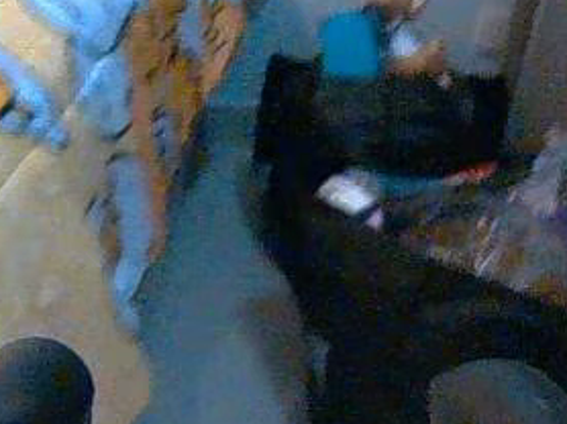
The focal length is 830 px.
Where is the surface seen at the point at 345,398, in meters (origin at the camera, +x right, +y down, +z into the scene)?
(0.067, 0.203, 0.899)

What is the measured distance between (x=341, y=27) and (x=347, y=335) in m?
0.54

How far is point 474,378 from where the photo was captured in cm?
10.7

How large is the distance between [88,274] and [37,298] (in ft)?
0.23

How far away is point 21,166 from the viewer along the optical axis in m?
0.49

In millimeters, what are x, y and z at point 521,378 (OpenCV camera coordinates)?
(29, 21, 105)

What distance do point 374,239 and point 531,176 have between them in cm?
19.3

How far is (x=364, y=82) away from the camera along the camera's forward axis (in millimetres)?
1227

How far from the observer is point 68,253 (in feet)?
1.69

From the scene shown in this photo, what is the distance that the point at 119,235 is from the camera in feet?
2.32

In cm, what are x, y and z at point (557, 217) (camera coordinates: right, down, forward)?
(27.9, 0.8, 89.6)

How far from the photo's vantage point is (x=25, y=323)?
0.45 m

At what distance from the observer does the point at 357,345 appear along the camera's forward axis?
0.89 meters

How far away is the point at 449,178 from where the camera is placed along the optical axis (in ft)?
3.41

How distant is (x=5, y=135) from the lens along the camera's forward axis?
0.49 m
